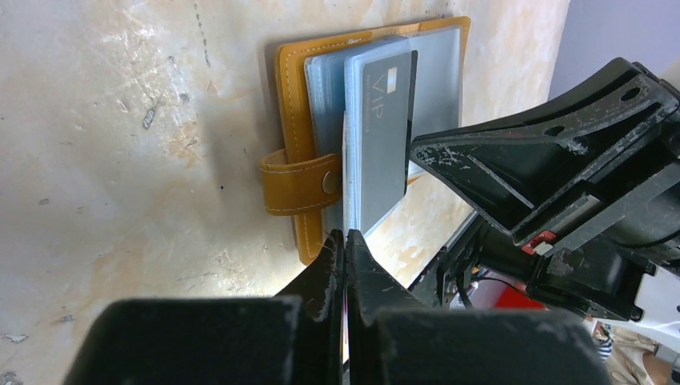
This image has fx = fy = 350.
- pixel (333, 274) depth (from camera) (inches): 3.8
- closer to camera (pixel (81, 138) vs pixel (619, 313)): pixel (81, 138)
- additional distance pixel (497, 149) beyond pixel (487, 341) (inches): 6.4
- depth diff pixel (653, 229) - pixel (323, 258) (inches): 2.8
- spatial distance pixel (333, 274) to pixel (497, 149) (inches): 5.5
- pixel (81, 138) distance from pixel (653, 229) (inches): 9.9
